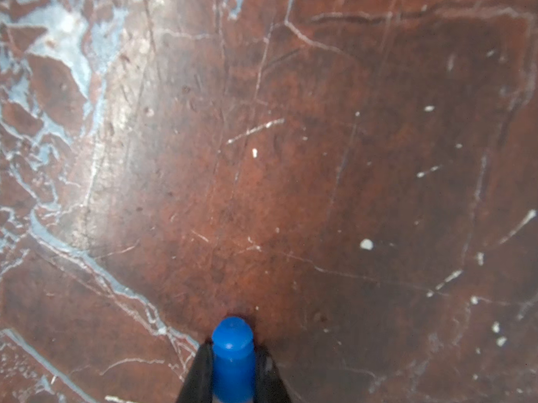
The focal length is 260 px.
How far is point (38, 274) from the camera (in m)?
0.091
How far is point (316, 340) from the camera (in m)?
0.096
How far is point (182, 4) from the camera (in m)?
0.076
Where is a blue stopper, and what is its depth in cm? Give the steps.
Location: (233, 346)
Edges: (213, 361), (254, 360)
Size in pixels = sqrt((254 - 213)^2 + (361 - 360)^2) = 41 px
True size ≈ 1.4 cm
Depth = focal length * true size / size in pixels = 260 * 1.4 / 41 = 8.9 cm
